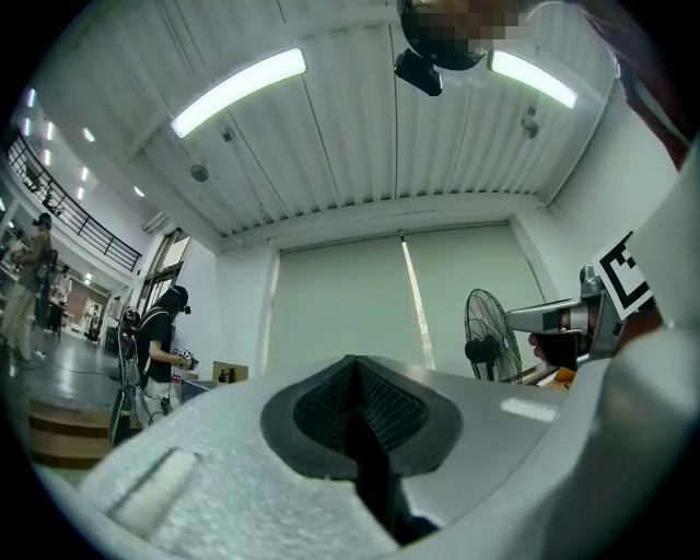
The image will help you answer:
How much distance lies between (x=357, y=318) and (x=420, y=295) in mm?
748

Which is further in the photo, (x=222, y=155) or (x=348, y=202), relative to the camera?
(x=348, y=202)

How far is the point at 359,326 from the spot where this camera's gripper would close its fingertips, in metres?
1.67

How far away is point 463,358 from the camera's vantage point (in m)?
1.39

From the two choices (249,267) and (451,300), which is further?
(249,267)

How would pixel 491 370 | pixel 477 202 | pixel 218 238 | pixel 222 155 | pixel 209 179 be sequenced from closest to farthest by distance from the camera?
pixel 491 370, pixel 222 155, pixel 209 179, pixel 477 202, pixel 218 238

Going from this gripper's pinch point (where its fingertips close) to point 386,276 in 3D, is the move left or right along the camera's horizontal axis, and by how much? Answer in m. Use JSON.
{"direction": "right", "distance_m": 0.400}

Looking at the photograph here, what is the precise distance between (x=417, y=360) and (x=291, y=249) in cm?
214.1

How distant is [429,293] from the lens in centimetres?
174.7

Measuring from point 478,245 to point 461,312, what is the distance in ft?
3.36

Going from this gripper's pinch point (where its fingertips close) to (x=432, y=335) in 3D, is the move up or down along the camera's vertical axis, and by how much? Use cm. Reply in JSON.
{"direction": "down", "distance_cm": 55.6}

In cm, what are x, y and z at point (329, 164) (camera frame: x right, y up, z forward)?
(-23.9, 119.7, 156.3)

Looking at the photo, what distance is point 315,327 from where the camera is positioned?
5.799 feet

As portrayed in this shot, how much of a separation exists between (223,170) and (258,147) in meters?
0.53

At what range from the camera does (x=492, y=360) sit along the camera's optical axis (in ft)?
2.62

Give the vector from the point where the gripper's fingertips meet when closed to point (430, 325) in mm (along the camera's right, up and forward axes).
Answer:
(810, -462, 1483)

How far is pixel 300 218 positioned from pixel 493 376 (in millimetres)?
2612

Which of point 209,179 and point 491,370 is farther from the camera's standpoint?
point 209,179

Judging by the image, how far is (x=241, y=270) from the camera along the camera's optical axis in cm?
209.5

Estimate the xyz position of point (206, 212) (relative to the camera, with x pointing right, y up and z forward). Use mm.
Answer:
(-2110, 920, 1837)

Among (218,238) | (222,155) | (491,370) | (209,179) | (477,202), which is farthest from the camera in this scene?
(218,238)

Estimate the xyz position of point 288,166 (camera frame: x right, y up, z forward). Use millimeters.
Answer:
(-684, 1174, 1514)

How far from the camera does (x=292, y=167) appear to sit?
153.7cm

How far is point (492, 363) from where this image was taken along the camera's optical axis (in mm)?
802

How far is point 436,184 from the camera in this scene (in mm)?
1827

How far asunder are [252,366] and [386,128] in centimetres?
276.5

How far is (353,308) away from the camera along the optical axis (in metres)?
1.80
